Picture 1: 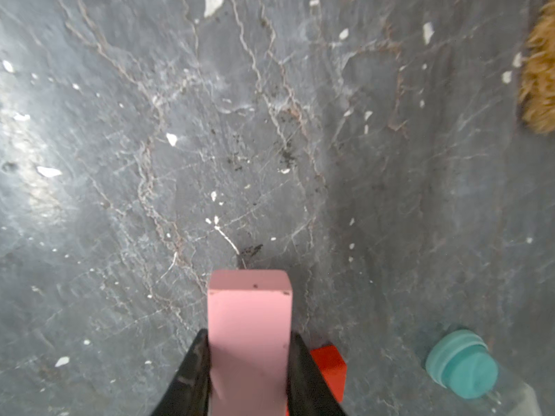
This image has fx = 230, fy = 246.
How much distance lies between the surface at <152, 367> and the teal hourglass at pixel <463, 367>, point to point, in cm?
19.5 cm

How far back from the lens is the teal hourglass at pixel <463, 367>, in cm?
16.8 cm

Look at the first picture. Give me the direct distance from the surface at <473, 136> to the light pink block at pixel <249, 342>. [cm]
14.7 cm

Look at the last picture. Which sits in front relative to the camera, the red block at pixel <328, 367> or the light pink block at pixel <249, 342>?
the light pink block

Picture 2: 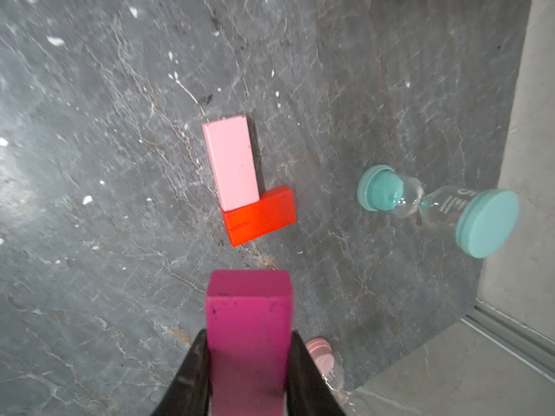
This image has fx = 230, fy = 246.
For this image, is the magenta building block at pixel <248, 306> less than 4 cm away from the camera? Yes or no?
no

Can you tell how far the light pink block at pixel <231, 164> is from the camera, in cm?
16.3 cm

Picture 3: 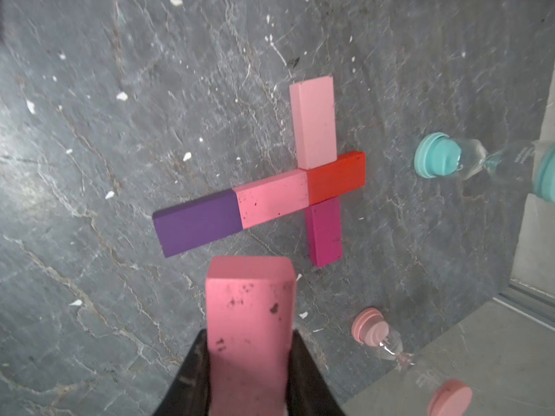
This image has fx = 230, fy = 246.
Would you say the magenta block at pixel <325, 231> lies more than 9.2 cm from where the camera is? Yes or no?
yes

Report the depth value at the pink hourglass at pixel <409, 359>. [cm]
25.1 cm

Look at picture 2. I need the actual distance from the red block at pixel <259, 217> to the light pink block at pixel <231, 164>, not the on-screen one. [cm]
4.5 cm

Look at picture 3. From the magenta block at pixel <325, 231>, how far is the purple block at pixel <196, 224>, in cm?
11.4 cm

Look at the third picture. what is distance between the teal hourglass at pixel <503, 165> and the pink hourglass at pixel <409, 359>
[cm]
18.5 cm

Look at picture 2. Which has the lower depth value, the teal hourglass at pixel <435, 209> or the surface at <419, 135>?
the teal hourglass at pixel <435, 209>

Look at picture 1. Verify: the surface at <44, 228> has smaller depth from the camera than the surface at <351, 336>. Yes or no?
yes

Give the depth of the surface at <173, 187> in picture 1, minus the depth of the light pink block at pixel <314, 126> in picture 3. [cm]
-8.8 cm

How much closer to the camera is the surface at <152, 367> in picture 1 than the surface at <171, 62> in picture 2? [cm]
2.8 cm

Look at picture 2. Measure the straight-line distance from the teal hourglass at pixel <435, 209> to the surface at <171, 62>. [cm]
20.7 cm

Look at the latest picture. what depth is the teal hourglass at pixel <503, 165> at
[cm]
20.7 cm

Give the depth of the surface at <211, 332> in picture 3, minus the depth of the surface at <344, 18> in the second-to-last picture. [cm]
-11.4 cm

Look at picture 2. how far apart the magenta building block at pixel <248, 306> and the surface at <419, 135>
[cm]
25.8 cm

